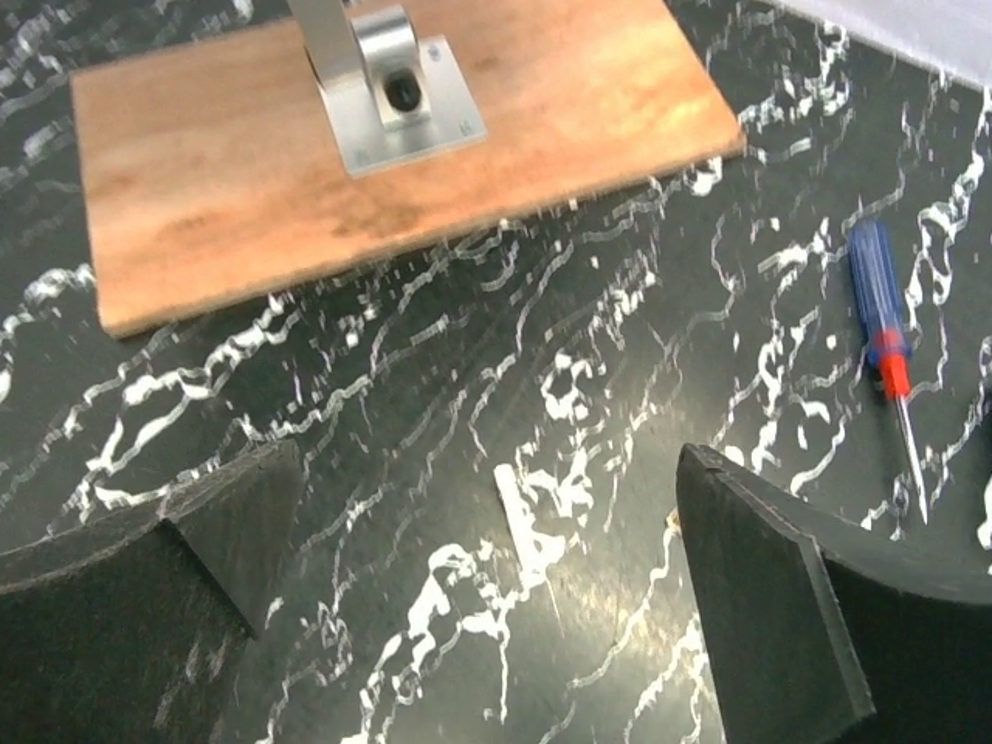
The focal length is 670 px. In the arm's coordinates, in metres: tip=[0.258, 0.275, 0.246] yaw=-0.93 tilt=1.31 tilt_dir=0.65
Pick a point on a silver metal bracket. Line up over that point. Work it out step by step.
Silver metal bracket: pixel (396, 96)
Going straight down, the gripper lands at: (517, 593)
Gap right in the image ≈ -0.071 m
Gap up in the image ≈ 0.293 m
Image right, in the arm's axes = (cos(yaw), sin(yaw)) = (cos(-0.93), sin(-0.93)) = (0.598, -0.802)
Image up, in the arm's axes = (-sin(yaw), cos(yaw)) = (0.802, 0.598)
Move = gap right * image right + gap up * image up = -0.071 * (0.598, -0.802) + 0.293 * (0.802, 0.598) = (0.193, 0.232) m
Goal = tip + move = (0.258, 0.275) + (0.193, 0.232) = (0.451, 0.507) m
Distance to move = sqrt(0.193^2 + 0.232^2) = 0.302 m
Lined up before the move (within 0.02 m)? 0.302 >= 0.02, so no
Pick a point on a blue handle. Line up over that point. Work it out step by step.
Blue handle: pixel (867, 244)
Going straight down, the gripper lands at: (517, 593)
Gap right in the image ≈ 0.226 m
Gap up in the image ≈ 0.207 m
Image right, in the arm's axes = (cos(yaw), sin(yaw)) = (cos(-0.93), sin(-0.93)) = (0.598, -0.802)
Image up, in the arm's axes = (-sin(yaw), cos(yaw)) = (0.802, 0.598)
Move = gap right * image right + gap up * image up = 0.226 * (0.598, -0.802) + 0.207 * (0.802, 0.598) = (0.301, -0.057) m
Goal = tip + move = (0.258, 0.275) + (0.301, -0.057) = (0.559, 0.218) m
Distance to move = sqrt(0.301^2 + (-0.057)^2) = 0.306 m
Lined up before the move (within 0.02 m)? 0.306 >= 0.02, so no
